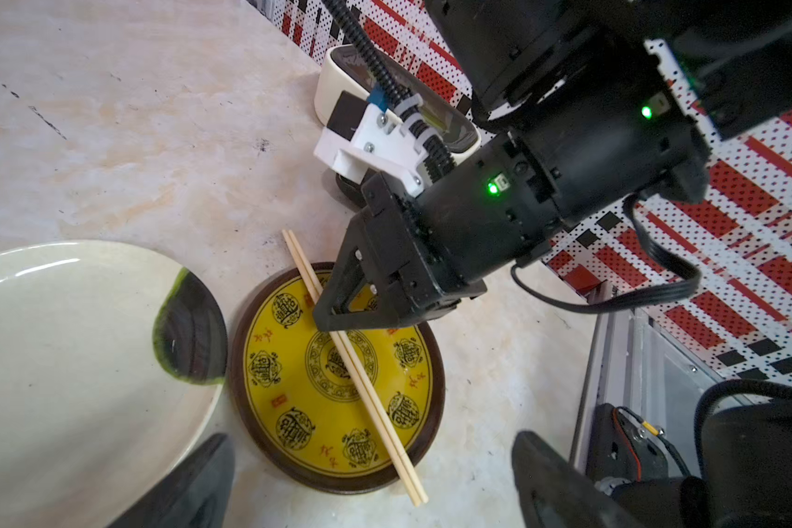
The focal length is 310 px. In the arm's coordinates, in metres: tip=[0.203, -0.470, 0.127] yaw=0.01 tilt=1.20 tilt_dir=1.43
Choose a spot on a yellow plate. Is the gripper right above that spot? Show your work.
Yellow plate: pixel (336, 481)
Going straight down, the gripper lands at: (297, 498)
Offset right in the image ≈ 0.020 m
Offset up in the image ≈ 0.008 m
Image right, in the arm's axes = (cos(yaw), sin(yaw)) = (cos(0.01), sin(0.01)) = (1.000, 0.010)
Image up, in the arm's axes = (-sin(yaw), cos(yaw)) = (-0.010, 1.000)
Move = offset right × image right + offset up × image up = 0.020 × (1.000, 0.010) + 0.008 × (-0.010, 1.000) = (0.020, 0.008) m
Goal = tip + move = (0.203, -0.470) + (0.020, 0.008) = (0.223, -0.462) m
Distance to move = √(0.020² + 0.008²) = 0.022 m
Lined up (within 0.02 m)? 0.022 ≥ 0.02, so no
